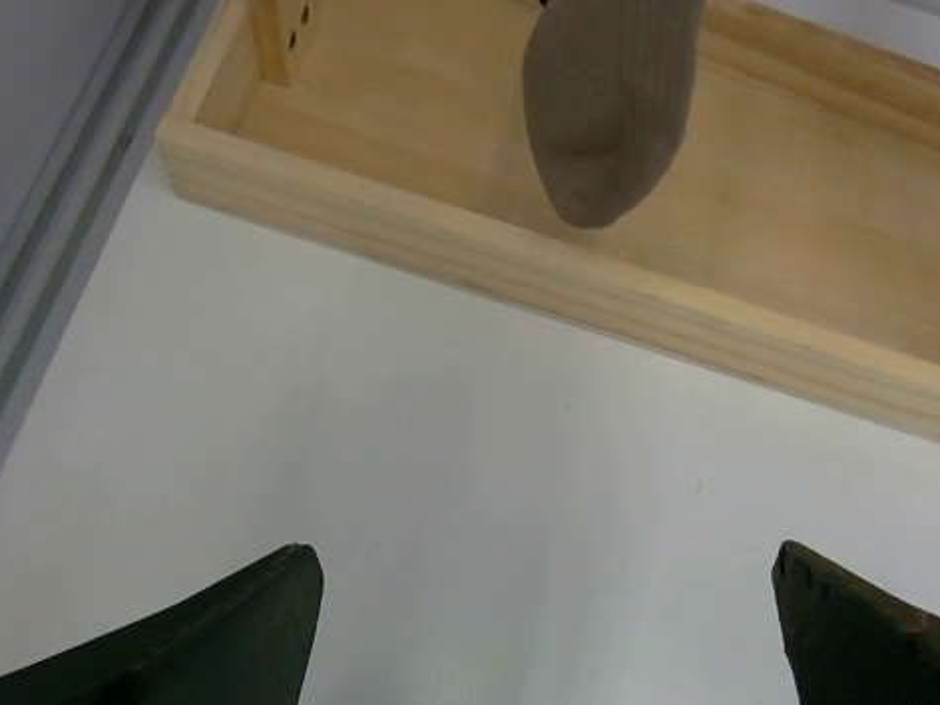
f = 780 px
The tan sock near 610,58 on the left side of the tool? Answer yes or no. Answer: No
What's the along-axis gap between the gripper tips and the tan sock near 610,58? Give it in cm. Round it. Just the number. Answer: 22
